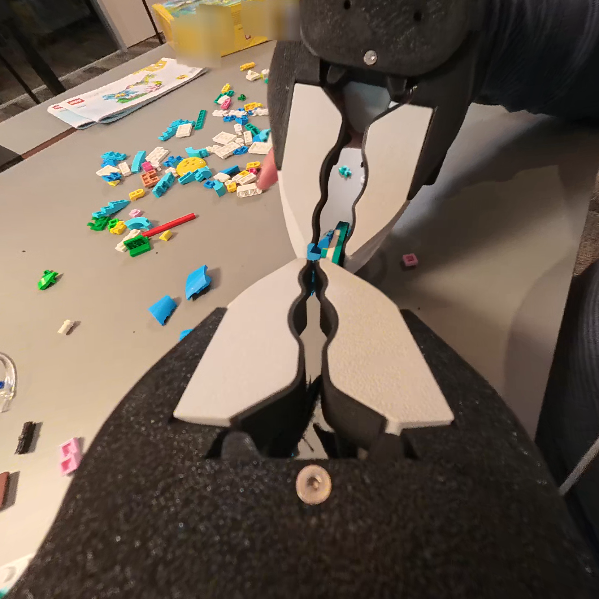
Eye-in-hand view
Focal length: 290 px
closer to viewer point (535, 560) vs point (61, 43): point (535, 560)
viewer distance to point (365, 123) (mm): 158
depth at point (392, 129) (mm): 131
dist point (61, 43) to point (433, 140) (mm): 4402
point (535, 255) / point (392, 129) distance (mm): 136
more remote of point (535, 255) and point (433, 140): point (535, 255)
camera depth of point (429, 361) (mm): 77
